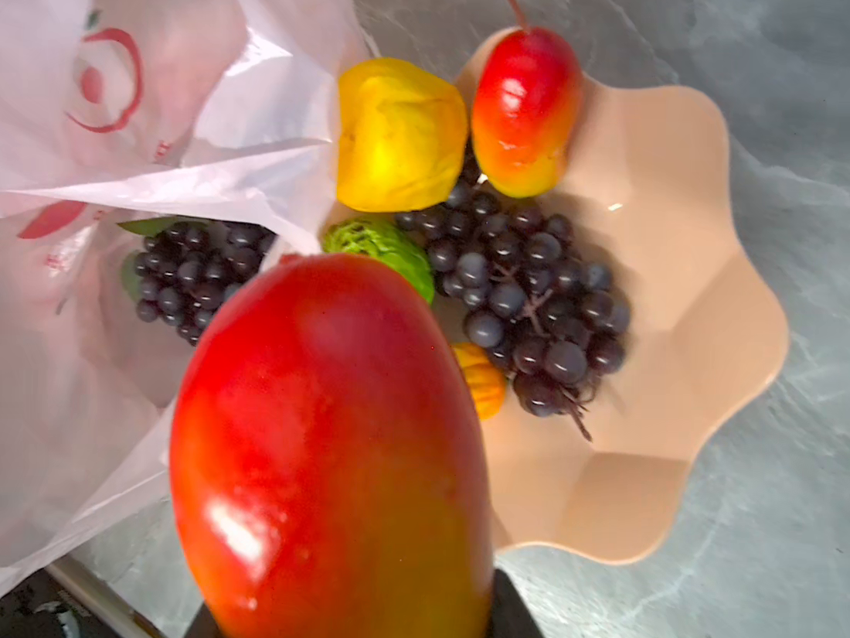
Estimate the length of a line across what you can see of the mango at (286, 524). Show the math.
Actual size ≈ 4.5 cm
Edge pixels: (178, 535), (488, 504)
Apparent size = √((488 − 178)² + (535 − 504)²) = 312 px
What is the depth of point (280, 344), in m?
0.073
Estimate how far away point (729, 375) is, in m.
0.218
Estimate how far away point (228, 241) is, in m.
0.393
